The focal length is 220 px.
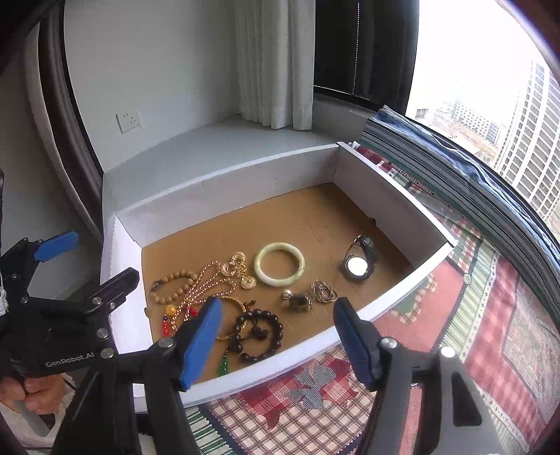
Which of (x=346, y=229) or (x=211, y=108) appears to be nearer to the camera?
(x=346, y=229)

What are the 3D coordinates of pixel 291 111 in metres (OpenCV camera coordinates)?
(0.052, -0.478, 0.683)

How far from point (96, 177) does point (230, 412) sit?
0.853m

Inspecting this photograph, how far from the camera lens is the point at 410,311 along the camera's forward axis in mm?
281

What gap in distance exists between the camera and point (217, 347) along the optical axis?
0.261m

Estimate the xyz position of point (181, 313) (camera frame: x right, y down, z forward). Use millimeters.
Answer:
(-143, 107, 287)

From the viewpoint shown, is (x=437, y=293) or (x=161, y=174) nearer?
(x=437, y=293)

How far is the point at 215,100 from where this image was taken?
756 millimetres

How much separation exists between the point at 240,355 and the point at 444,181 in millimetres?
601

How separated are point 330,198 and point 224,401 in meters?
0.415

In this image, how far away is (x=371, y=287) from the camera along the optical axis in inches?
12.38

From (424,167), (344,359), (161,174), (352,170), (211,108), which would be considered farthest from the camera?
(211,108)

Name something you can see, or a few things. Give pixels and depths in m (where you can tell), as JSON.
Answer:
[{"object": "pale green bangle", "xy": [279, 263]}, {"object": "tan bead bracelet", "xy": [172, 287]}, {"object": "white cardboard box", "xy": [224, 189], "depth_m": 0.373}, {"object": "wristwatch", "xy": [359, 263], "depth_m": 0.334}, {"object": "dark bead bracelet", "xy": [259, 333]}]

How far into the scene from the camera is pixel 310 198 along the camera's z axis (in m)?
0.443

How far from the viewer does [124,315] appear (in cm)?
21.4

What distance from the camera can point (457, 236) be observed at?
0.370 meters

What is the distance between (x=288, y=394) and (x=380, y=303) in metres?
0.160

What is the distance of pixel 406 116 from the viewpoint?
0.546m
